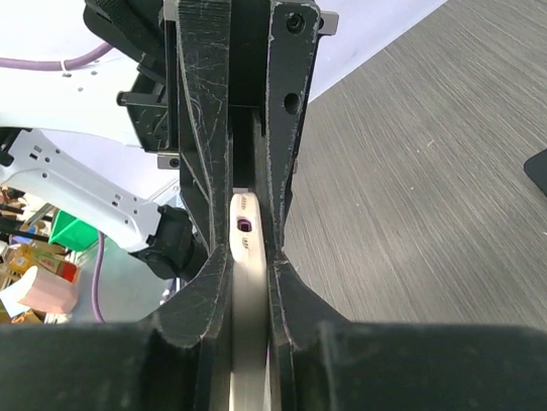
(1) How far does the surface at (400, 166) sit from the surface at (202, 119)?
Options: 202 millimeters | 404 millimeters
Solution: 404 millimeters
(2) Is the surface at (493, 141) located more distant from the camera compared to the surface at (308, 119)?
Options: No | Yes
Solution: No
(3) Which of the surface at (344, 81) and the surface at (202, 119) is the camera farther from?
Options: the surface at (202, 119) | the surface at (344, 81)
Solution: the surface at (344, 81)
